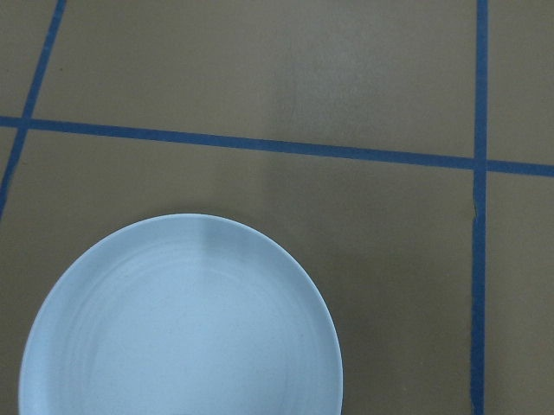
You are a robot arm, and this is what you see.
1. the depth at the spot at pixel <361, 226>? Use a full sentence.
The camera is separated from the spot at pixel <361, 226> by 0.328 meters.
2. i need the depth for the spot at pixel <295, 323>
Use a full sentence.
The camera's distance to the spot at pixel <295, 323> comes out to 0.307 meters.
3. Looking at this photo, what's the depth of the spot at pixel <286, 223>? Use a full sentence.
The range from the camera to the spot at pixel <286, 223> is 0.332 meters.
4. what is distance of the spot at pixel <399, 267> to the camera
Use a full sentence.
The depth of the spot at pixel <399, 267> is 0.318 meters.
